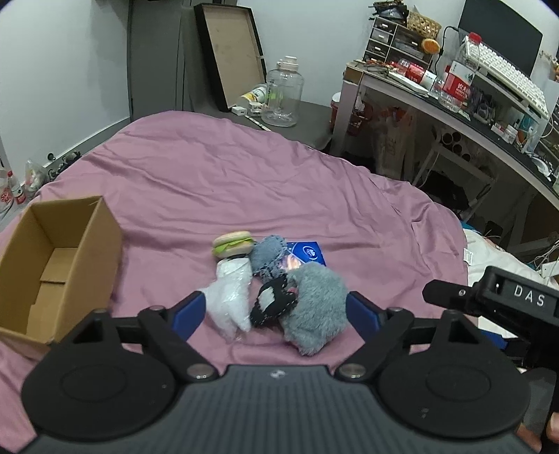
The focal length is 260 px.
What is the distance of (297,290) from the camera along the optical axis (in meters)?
0.265

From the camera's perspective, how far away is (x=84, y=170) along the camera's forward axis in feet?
1.416

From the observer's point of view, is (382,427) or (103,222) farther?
(103,222)

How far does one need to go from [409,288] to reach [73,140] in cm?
166.6

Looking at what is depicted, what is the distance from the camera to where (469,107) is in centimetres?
60.5

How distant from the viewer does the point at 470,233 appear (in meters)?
0.488

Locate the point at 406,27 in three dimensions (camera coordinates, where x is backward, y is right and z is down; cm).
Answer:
(-54.0, 40.4, -64.1)

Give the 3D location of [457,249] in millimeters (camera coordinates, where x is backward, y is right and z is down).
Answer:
(-432, 365, 34)

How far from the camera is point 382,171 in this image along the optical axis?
85.9 cm

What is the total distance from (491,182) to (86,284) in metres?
1.071

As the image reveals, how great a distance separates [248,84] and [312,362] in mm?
946

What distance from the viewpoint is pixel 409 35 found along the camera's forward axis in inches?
21.69

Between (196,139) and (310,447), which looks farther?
(196,139)

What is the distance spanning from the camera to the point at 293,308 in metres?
0.259

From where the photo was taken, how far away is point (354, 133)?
0.765 meters

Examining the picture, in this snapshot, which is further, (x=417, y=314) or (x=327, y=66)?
(x=327, y=66)

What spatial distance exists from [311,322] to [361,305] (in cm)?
14.5

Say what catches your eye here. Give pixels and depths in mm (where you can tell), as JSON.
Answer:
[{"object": "clear water jug", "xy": [283, 94]}, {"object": "open cardboard box", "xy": [52, 265]}, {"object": "grey furry plush", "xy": [314, 314], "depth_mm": 249}, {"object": "cluttered desk", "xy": [431, 103], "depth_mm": 441}, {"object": "blue packet", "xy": [307, 253], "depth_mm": 349}, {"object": "burger toy", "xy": [232, 243], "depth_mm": 304}]
